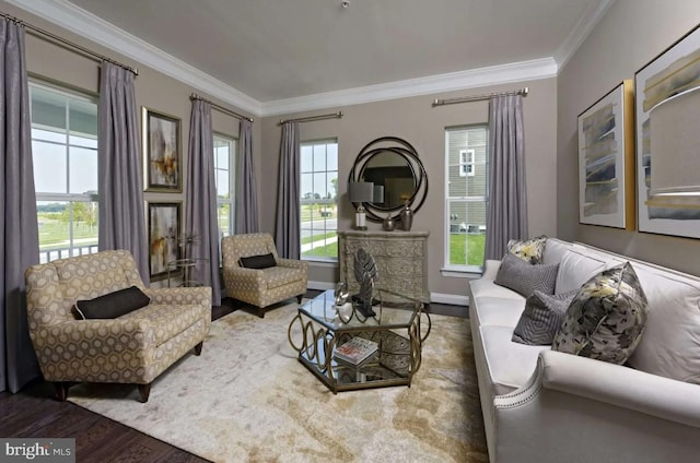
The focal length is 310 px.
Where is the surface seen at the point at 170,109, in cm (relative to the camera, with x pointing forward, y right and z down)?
(345, -202, -137)

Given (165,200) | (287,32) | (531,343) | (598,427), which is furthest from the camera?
(165,200)

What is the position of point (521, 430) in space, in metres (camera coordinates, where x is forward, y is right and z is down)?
(1.12, 0.62, 0.73)

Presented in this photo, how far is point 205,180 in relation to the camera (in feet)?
12.3

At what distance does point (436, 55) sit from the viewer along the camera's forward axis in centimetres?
328

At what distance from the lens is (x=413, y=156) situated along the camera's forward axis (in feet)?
13.2

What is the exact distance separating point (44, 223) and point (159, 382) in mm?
1685

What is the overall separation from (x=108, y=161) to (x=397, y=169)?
122 inches

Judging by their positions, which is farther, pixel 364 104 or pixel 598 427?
pixel 364 104

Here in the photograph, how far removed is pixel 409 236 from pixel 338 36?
227 centimetres

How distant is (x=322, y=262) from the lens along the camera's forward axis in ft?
15.2

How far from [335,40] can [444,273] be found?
2927 millimetres

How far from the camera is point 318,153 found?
4.67 m

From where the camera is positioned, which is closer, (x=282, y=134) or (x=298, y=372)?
(x=298, y=372)

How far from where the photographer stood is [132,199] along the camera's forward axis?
293 cm

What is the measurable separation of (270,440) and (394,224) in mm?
2956

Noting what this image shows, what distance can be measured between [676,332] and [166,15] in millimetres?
3811

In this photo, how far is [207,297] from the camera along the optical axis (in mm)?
2541

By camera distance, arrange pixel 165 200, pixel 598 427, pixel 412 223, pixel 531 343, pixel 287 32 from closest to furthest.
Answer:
pixel 598 427 < pixel 531 343 < pixel 287 32 < pixel 165 200 < pixel 412 223

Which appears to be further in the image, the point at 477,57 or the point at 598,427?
the point at 477,57

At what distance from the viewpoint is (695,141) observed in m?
0.69

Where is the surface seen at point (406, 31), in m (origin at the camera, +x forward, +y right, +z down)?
(2.83, 0.52, -1.85)

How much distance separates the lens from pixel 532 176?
3543 millimetres
